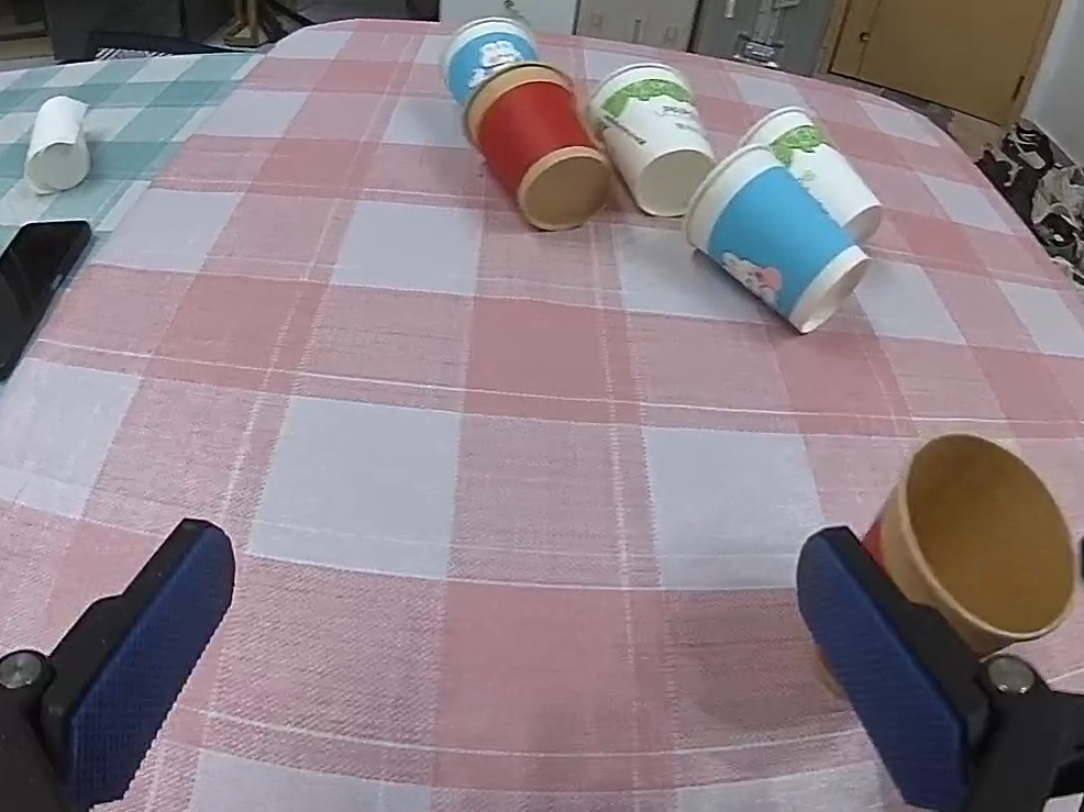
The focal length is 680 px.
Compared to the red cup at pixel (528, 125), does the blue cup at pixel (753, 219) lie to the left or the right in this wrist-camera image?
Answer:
right
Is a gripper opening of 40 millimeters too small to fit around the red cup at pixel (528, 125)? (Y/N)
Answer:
Y
